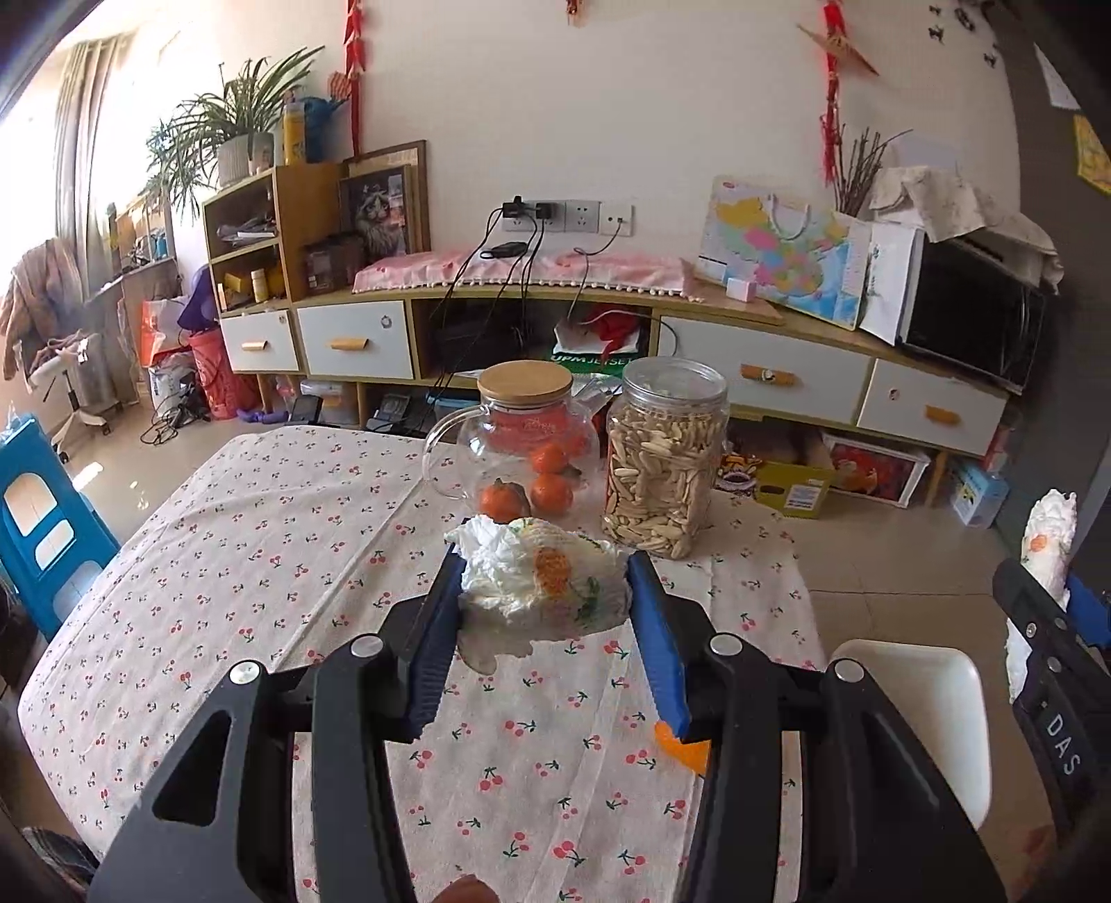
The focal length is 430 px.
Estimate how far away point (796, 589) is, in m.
0.322
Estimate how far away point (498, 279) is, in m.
0.863
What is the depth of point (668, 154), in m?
0.814
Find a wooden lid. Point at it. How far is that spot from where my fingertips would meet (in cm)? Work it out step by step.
Where the fingertips would meet: pixel (546, 571), depth ≈ 13.1 cm
Wooden lid: pixel (519, 383), depth ≈ 35.9 cm
Forward = object depth - fingertip depth = 35.9 - 13.1 = 22.8 cm
Right of the fingertips ≈ -2.4 cm
Down from the fingertips ≈ -9.9 cm
Distance = √(forward² + right² + down²) = √(22.8² + (-2.4)² + (-9.9)²) = 25.0 cm
